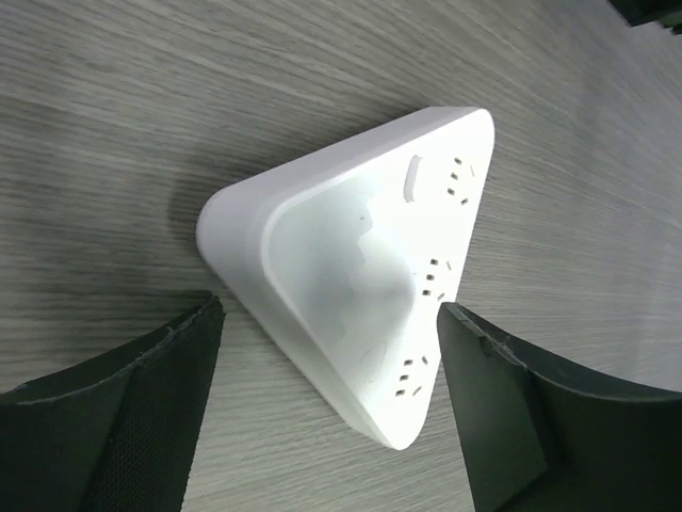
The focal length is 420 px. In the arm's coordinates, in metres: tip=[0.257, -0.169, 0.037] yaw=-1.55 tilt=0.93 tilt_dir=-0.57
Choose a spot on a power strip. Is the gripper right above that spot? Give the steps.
Power strip: pixel (339, 245)
Spot straight below the gripper: (332, 309)
Error right in the image ≈ -0.014 m
Error up in the image ≈ 0.025 m
Image right, in the arm's axes = (cos(yaw), sin(yaw)) = (cos(-1.55), sin(-1.55)) = (0.021, -1.000)
Image up, in the arm's axes = (-sin(yaw), cos(yaw)) = (1.000, 0.021)
Move = error right × image right + error up × image up = -0.014 × (0.021, -1.000) + 0.025 × (1.000, 0.021) = (0.025, 0.015) m
Goal = tip + move = (0.257, -0.169) + (0.025, 0.015) = (0.282, -0.154) m
Distance to move = √(0.025² + 0.015²) = 0.029 m
Lined up (within 0.02 m)? 0.029 ≥ 0.02, so no
